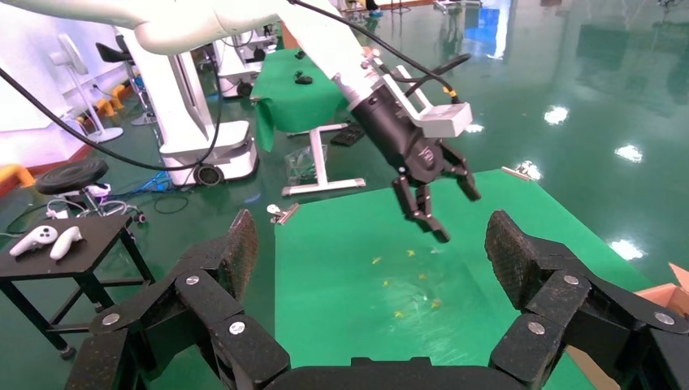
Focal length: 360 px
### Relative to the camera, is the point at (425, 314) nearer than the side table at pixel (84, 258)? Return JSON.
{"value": true}

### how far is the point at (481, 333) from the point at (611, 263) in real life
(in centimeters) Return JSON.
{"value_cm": 28.1}

